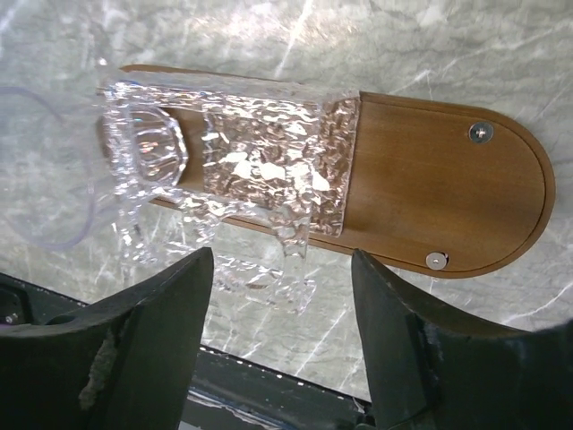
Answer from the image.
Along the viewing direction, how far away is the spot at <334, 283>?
About 27.4 centimeters
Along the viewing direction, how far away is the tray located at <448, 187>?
About 19.6 centimeters
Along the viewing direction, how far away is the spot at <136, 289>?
About 9.7 centimeters
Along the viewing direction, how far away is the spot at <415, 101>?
About 18.8 centimeters
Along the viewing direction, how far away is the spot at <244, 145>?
About 13.9 centimeters
